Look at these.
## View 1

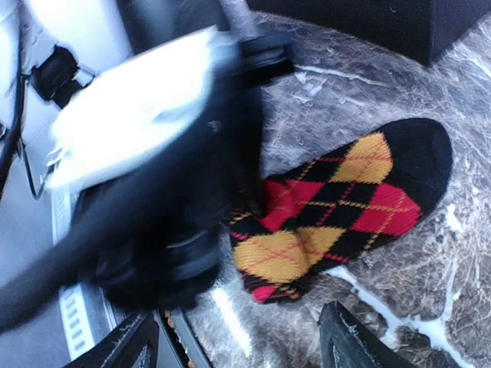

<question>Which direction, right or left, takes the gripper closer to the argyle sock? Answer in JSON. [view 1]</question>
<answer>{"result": "right"}</answer>
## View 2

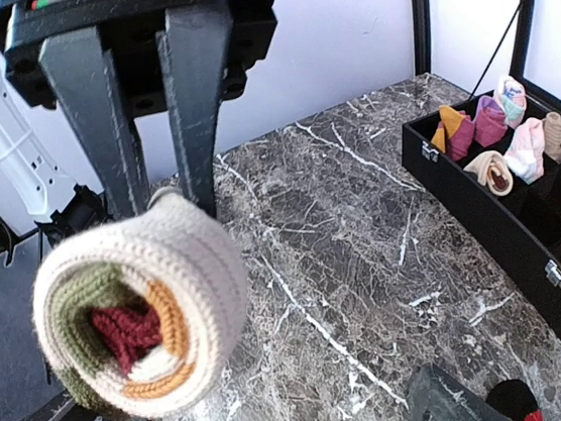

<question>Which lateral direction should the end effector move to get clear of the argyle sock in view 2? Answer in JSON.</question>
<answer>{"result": "left"}</answer>
